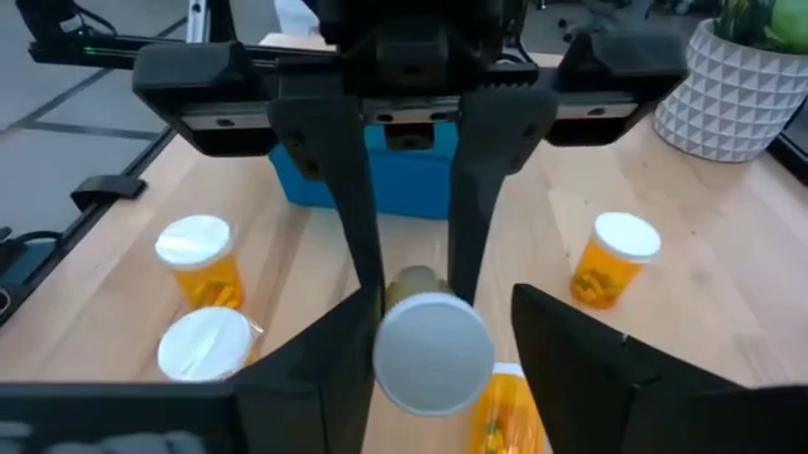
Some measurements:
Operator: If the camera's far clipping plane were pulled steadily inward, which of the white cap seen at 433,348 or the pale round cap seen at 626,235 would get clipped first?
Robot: The pale round cap
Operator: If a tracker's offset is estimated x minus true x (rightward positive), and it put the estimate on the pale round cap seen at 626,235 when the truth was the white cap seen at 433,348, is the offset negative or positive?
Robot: Positive
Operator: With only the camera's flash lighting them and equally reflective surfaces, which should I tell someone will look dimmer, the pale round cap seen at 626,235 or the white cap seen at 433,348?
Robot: The pale round cap
